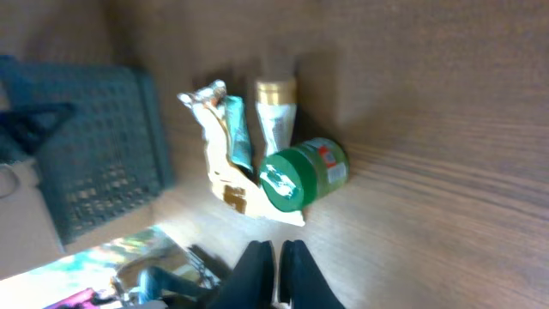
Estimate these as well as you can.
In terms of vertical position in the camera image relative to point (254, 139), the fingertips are further down.
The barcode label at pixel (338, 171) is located 22 cm from the end effector's fingertips.
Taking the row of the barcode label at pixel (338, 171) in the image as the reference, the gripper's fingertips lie below it.
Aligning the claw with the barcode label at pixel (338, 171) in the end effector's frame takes 7 cm right and 7 cm down.
